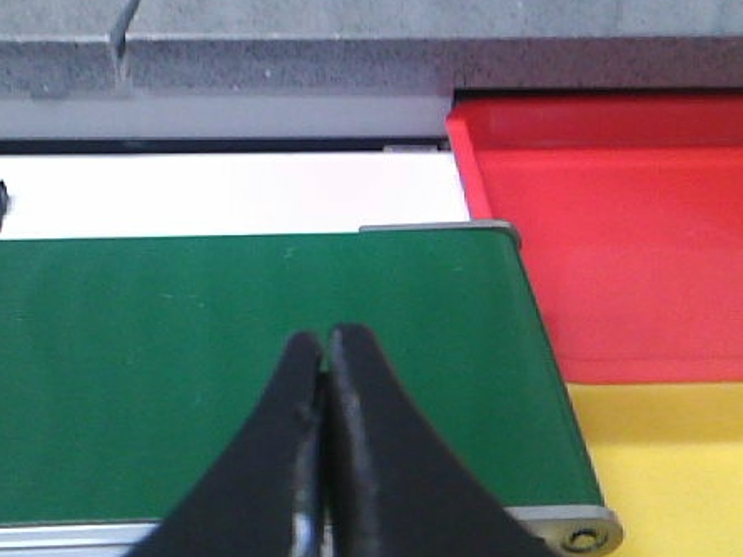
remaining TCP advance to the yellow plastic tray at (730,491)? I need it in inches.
7.6 in.
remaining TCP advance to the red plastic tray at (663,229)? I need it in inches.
14.4 in.
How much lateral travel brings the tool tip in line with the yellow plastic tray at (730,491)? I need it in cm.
17.3 cm to the right.
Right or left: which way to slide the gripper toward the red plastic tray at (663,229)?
Right.
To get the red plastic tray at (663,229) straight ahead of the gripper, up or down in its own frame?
Down.
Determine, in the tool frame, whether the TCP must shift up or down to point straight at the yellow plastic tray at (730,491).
Down.
